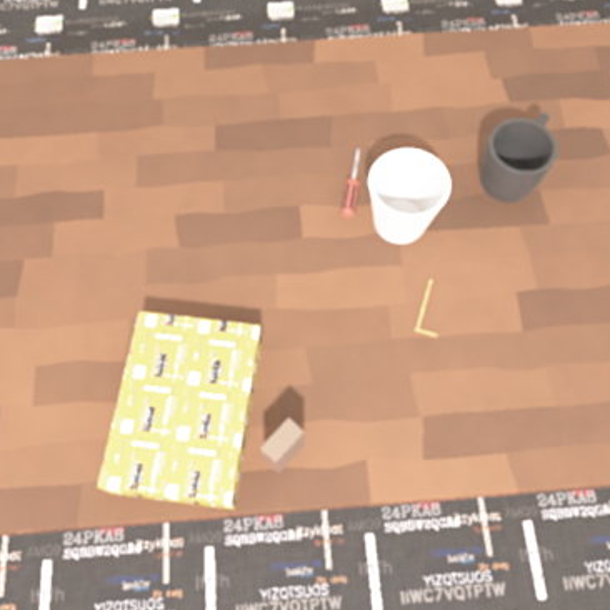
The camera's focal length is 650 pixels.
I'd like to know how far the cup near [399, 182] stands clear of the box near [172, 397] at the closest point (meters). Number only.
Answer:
0.19
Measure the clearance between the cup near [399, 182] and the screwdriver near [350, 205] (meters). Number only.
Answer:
0.02
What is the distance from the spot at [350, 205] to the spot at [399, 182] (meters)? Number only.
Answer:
0.06
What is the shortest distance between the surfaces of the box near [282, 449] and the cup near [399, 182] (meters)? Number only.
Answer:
0.25
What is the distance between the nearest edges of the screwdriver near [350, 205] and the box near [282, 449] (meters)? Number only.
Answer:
0.27
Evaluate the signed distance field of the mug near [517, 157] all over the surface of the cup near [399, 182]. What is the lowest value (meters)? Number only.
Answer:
0.07
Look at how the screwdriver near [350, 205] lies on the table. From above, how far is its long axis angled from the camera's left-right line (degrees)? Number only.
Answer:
80
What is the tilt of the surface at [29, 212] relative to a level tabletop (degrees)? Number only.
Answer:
0
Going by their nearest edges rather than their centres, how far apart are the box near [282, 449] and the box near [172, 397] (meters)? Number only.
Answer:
0.02
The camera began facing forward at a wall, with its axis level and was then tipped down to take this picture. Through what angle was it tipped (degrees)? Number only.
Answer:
67
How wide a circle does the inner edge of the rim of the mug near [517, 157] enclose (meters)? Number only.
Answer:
0.07
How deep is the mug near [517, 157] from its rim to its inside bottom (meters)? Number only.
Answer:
0.07
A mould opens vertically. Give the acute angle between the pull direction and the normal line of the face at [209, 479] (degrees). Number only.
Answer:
0
